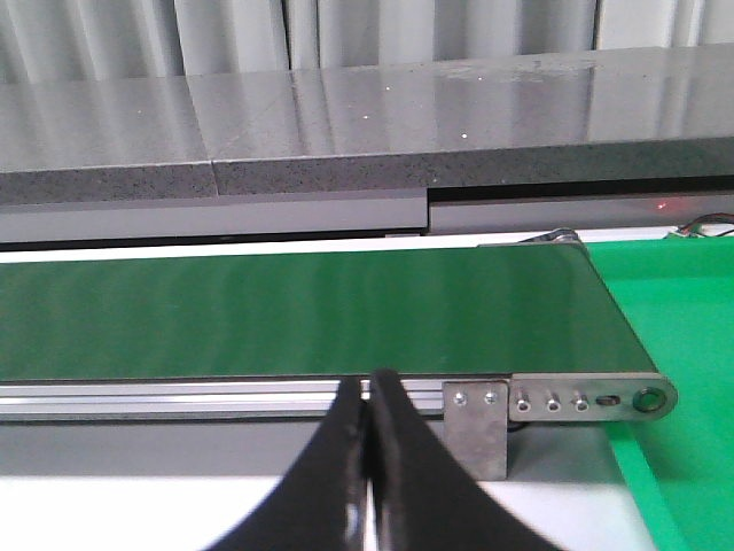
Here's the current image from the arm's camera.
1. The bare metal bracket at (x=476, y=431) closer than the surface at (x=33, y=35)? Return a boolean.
True
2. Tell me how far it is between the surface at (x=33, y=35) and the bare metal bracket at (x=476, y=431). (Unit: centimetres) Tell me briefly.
Best guess: 125.6 cm.
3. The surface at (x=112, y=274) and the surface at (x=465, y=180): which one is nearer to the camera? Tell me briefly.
Pretty sure it's the surface at (x=112, y=274).
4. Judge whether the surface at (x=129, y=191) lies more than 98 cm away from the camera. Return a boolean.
False
